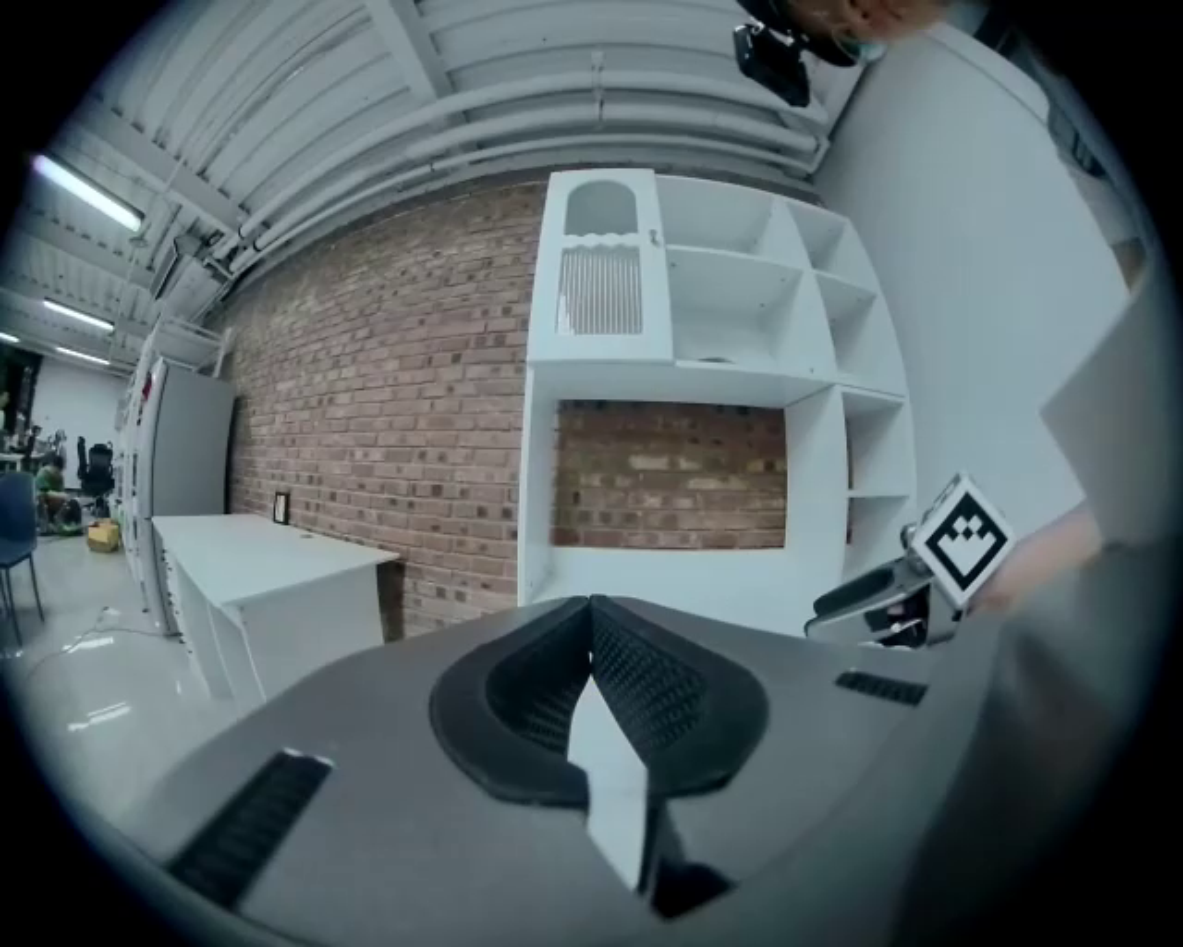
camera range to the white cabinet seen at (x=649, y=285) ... 543 millimeters
